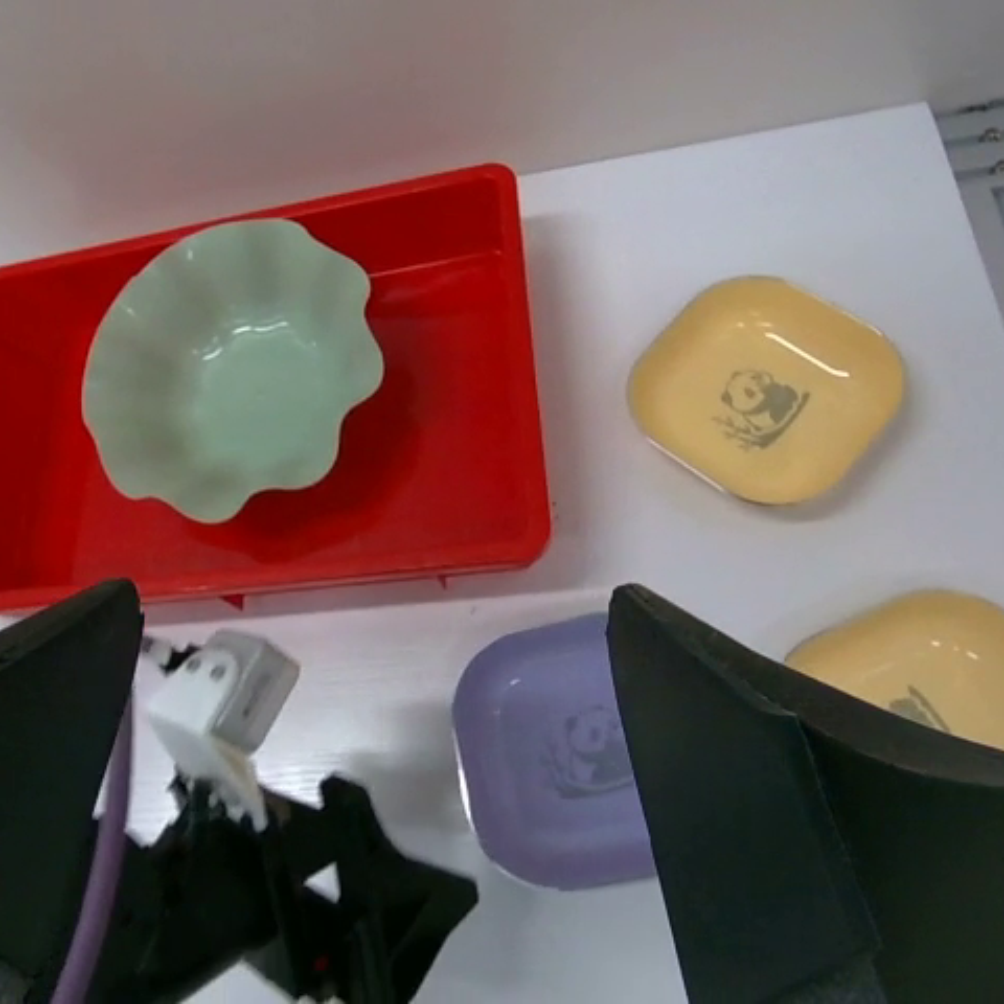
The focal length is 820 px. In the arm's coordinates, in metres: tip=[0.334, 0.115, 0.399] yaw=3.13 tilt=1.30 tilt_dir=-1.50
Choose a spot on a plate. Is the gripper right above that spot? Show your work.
Plate: at (542, 754)
Spot straight below the gripper: (574, 782)
Error right in the image ≈ -0.017 m
Error up in the image ≈ 0.016 m
Image right, in the arm's axes = (cos(yaw), sin(yaw)) = (cos(3.13), sin(3.13)) = (-1.000, 0.012)
Image up, in the arm's axes = (-sin(yaw), cos(yaw)) = (-0.012, -1.000)
Move = error right × image right + error up × image up = -0.017 × (-1.000, 0.012) + 0.016 × (-0.012, -1.000) = (0.017, -0.016) m
Target = tip + move = (0.334, 0.115) + (0.017, -0.016) = (0.351, 0.099) m
Length of the move = √(0.017² + (-0.016)²) = 0.023 m
Lined up (within 0.02 m)? 0.023 ≥ 0.02, so no
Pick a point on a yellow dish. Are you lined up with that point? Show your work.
Yellow dish: at (948, 659)
Spot straight below the gripper: (574, 782)
Error right in the image ≈ 0.209 m
Error up in the image ≈ 0.057 m
Image right, in the arm's axes = (cos(yaw), sin(yaw)) = (cos(3.13), sin(3.13)) = (-1.000, 0.012)
Image up, in the arm's axes = (-sin(yaw), cos(yaw)) = (-0.012, -1.000)
Move = error right × image right + error up × image up = 0.209 × (-1.000, 0.012) + 0.057 × (-0.012, -1.000) = (-0.210, -0.054) m
Target = tip + move = (0.334, 0.115) + (-0.210, -0.054) = (0.124, 0.061) m
Length of the move = √((-0.210)² + (-0.054)²) = 0.217 m
Lined up (within 0.02 m)? 0.217 ≥ 0.02, so no
